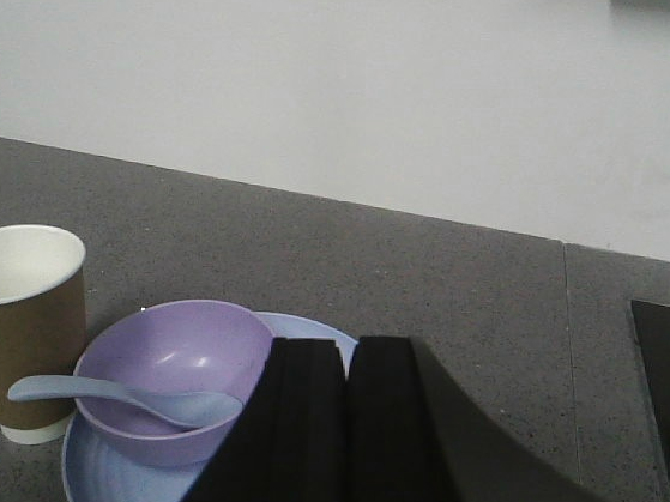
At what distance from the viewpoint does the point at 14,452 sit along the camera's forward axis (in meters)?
0.414

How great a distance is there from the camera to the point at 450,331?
53.9cm

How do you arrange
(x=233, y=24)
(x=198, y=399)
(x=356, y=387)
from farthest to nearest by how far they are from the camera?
(x=233, y=24), (x=198, y=399), (x=356, y=387)

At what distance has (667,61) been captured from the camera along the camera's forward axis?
57.4 centimetres

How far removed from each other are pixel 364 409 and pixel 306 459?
0.015 metres

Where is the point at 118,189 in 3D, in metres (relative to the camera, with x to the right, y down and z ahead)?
(-0.272, -0.077, 0.750)

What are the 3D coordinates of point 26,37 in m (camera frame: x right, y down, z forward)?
(-0.404, -0.281, 0.779)

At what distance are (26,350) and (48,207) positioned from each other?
0.374m

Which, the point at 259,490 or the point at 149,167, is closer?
the point at 259,490

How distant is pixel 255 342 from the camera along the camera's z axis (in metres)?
0.444

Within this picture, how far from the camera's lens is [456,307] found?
1.873 feet

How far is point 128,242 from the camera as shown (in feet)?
2.115

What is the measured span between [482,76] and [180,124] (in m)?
0.389

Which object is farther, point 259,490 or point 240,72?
point 240,72

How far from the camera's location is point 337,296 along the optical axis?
0.577 meters

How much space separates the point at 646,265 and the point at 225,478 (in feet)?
2.243

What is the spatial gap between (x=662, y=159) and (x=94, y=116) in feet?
2.308

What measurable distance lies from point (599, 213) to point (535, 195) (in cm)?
7.3

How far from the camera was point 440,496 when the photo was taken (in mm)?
73

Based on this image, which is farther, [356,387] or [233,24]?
[233,24]

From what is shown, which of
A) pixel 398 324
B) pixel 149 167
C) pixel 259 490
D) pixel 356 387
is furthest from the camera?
pixel 149 167

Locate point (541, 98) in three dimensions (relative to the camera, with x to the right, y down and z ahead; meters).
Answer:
(0.220, -0.163, 0.624)

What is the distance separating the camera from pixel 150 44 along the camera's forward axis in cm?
73.1
